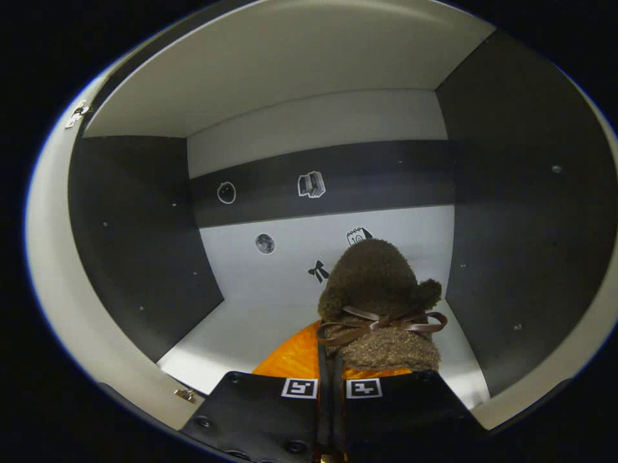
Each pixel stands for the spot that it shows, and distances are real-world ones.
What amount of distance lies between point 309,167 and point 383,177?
0.120 metres

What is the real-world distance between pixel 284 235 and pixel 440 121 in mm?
357

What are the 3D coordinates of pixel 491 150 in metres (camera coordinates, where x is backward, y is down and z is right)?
(-0.138, -0.102, 0.190)

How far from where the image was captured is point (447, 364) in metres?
0.167

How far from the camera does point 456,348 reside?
0.612 feet

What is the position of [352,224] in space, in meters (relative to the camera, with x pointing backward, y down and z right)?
(-0.334, -0.014, 0.071)

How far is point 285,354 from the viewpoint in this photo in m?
0.093

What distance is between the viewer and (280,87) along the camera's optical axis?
23.9cm

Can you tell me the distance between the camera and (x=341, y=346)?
94 millimetres

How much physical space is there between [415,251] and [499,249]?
0.171m

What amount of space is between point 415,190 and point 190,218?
0.439 metres

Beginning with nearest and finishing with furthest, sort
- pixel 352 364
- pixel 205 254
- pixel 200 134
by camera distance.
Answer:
1. pixel 352 364
2. pixel 200 134
3. pixel 205 254

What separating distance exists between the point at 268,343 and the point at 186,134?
490mm

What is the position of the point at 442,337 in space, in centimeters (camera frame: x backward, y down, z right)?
(-21.9, 18.0, 19.3)

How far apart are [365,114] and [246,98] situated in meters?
0.194

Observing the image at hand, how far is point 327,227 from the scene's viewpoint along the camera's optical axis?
34.6cm

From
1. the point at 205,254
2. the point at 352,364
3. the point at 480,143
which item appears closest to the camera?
the point at 352,364

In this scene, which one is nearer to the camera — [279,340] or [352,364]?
[352,364]

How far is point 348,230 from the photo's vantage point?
0.338 meters

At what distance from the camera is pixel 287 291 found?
405 millimetres

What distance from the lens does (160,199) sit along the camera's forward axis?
31.4cm

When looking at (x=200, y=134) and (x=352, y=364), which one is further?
(x=200, y=134)

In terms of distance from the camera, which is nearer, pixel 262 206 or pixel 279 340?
pixel 279 340
